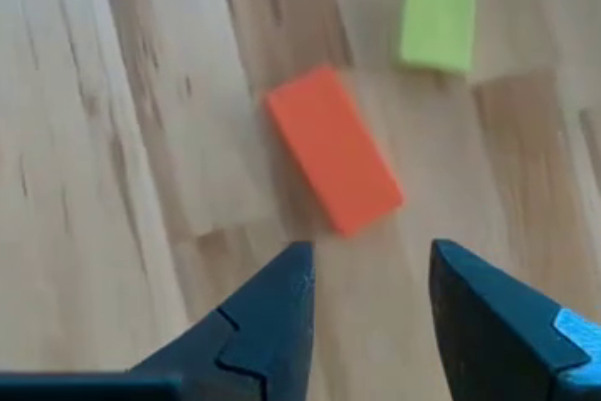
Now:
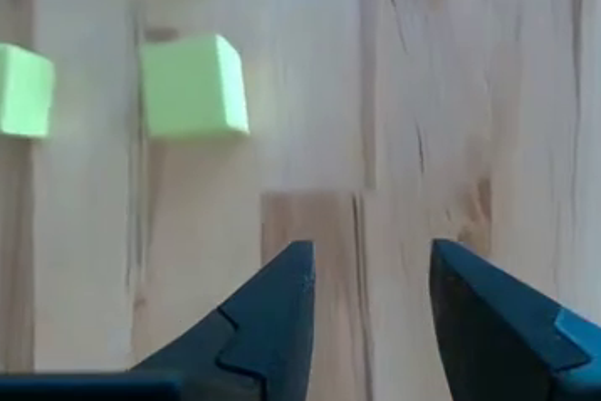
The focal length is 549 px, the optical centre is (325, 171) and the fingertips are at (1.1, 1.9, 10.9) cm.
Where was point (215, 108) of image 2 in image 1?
out of view
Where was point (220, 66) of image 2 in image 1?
out of view
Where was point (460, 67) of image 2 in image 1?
[16, 269]
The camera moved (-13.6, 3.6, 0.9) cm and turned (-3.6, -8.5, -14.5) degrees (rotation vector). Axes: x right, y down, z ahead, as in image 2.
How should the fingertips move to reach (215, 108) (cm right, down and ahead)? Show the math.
Match in image 1: out of view, so can't triangulate
Depth: about 17.8 cm
Right of the camera = (x - centre x) * depth / focal length = (215 - 325) * 17.8 / 549 = -3.6 cm
Down from the camera = (y - centre y) * depth / focal length = (108 - 171) * 17.8 / 549 = -2.0 cm
From the fingertips = (right, down, depth) - fingertips = (-3.6, -2.0, 17.8) - (1.1, 1.9, 10.9) = (-4.7, -3.9, 6.9) cm
Between the fingers? no
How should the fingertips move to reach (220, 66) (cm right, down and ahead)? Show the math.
Match in image 1: out of view, so can't triangulate
Depth: about 17.8 cm
Right of the camera = (x - centre x) * depth / focal length = (220 - 325) * 17.8 / 549 = -3.4 cm
Down from the camera = (y - centre y) * depth / focal length = (66 - 171) * 17.8 / 549 = -3.4 cm
From the fingertips = (right, down, depth) - fingertips = (-3.4, -3.4, 17.8) - (1.1, 1.9, 10.9) = (-4.5, -5.3, 6.9) cm
Between the fingers? no
